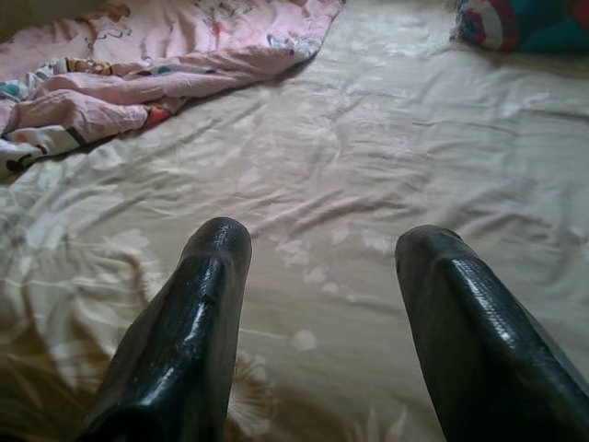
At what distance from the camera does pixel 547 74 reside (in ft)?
2.482

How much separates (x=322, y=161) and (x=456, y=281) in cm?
47.4

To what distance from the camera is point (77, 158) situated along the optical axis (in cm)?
51.3

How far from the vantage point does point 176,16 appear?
36.98 inches

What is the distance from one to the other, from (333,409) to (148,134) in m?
0.470

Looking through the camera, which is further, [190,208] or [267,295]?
[190,208]

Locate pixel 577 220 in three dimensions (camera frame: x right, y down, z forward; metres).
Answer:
(0.342, 0.000, 0.443)

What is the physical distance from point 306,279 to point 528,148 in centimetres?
43.2

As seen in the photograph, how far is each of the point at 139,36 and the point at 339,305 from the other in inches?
31.07

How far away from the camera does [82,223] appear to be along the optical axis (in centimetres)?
42.7

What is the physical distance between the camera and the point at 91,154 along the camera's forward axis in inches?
20.60

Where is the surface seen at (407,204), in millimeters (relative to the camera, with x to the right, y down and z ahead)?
(141, -20, 465)

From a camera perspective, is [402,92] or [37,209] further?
[402,92]

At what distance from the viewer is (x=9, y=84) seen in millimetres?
552

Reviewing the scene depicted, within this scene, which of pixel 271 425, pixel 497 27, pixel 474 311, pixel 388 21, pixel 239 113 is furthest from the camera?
pixel 388 21

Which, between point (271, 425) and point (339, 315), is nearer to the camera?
point (271, 425)

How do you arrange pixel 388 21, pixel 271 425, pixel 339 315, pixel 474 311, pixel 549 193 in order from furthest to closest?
pixel 388 21
pixel 549 193
pixel 339 315
pixel 271 425
pixel 474 311

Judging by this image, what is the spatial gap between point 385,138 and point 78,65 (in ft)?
1.785

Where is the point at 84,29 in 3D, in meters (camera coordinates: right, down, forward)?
(-0.484, -0.441, 0.847)

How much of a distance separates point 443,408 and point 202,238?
0.064 metres

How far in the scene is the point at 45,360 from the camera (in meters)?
0.339

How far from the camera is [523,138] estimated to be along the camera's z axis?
58.9 cm

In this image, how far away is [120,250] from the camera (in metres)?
0.401
